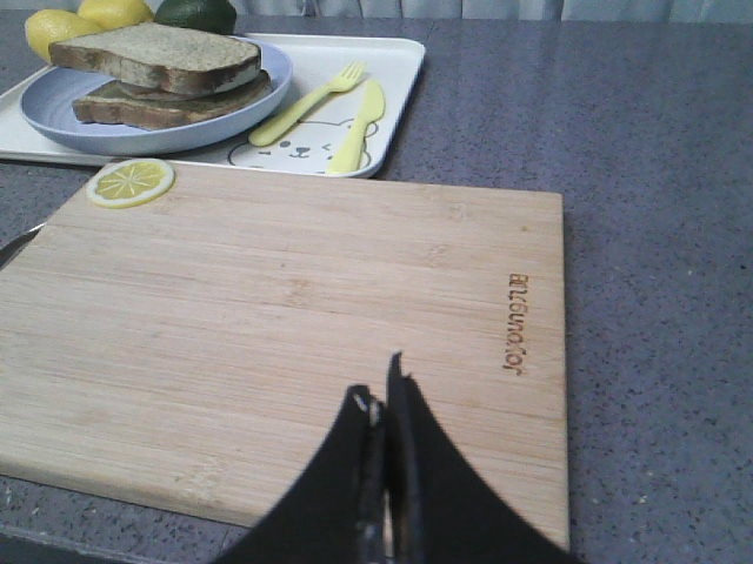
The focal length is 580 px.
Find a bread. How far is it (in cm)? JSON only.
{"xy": [184, 61], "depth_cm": 44.7}
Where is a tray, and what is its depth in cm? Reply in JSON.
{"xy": [393, 59], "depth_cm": 58.9}
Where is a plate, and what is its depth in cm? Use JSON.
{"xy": [48, 99], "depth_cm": 50.2}
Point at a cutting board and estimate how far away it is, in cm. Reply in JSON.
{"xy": [190, 331], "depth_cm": 30.1}
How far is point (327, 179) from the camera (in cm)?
40.4
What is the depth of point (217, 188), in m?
0.40
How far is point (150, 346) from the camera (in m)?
0.30
